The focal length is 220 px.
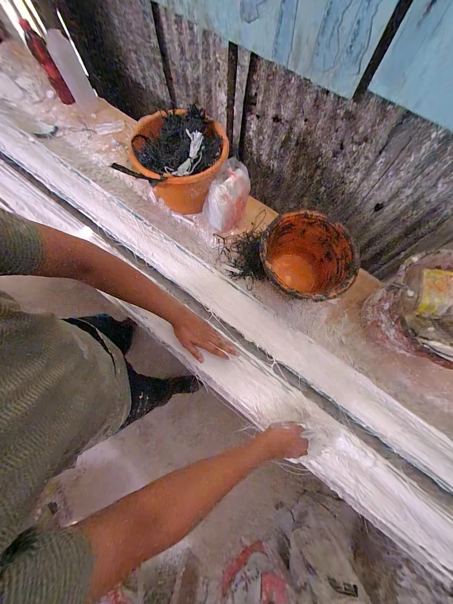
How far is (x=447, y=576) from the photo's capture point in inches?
19.36

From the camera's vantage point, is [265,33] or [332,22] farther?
[265,33]

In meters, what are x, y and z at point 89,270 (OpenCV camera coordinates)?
(-0.229, -0.053, 0.370)

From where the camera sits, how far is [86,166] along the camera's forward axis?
824 mm

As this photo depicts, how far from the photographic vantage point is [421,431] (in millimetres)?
574

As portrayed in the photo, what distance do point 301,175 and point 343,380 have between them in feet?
3.385

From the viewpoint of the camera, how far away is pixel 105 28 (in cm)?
118.3

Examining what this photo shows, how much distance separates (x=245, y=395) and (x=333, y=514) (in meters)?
1.033

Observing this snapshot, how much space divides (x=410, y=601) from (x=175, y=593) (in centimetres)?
91.4

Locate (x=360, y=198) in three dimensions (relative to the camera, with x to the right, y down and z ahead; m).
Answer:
(0.640, -0.494, 1.053)

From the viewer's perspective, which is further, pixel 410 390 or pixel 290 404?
pixel 410 390

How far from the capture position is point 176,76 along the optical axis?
123.4cm

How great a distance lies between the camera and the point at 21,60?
0.926m

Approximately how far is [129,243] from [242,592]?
1.469 meters

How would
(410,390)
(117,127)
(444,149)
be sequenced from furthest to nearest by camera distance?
(117,127)
(444,149)
(410,390)

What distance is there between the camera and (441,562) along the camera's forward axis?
49.0cm

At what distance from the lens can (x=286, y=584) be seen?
0.902m

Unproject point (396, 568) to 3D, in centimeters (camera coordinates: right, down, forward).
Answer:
(68.1, 107.0, 88.8)

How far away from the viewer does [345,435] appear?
568 millimetres

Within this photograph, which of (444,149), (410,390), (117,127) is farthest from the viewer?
(117,127)

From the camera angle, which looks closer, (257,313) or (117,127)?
(257,313)

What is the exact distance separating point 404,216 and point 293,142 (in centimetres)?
61.4

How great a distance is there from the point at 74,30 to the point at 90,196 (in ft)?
4.422
